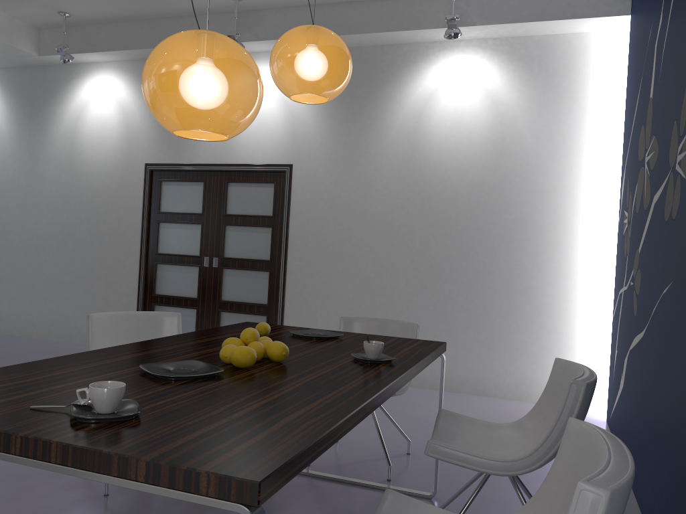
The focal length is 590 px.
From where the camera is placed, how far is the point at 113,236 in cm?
662

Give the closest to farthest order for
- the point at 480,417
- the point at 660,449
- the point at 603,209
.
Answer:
the point at 660,449, the point at 480,417, the point at 603,209

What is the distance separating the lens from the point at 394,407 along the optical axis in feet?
15.5

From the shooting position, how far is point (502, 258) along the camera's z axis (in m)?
5.25

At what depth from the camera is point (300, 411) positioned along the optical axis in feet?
5.00

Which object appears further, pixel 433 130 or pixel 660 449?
pixel 433 130

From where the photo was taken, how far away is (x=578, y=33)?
5071mm

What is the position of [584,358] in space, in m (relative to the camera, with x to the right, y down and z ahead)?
(2.04, 0.86, 5.02)

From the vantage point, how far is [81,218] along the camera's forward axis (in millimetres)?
6770

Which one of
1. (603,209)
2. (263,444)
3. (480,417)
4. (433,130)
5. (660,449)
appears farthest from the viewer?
(433,130)

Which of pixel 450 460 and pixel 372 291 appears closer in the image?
pixel 450 460

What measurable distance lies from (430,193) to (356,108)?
111 cm

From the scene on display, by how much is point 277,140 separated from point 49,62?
3.03 meters

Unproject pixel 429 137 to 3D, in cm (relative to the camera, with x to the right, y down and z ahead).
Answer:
(79, -110, 548)

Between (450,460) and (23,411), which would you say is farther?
(450,460)

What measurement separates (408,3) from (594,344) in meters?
3.36

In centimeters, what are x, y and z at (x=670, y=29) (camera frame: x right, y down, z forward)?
(161, -111, 291)

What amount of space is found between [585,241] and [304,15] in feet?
10.8

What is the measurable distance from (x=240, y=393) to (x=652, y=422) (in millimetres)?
2090

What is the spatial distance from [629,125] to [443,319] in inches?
86.9

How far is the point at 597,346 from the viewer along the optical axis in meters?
4.99

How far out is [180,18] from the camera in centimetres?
602

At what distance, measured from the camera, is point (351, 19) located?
5.42 m
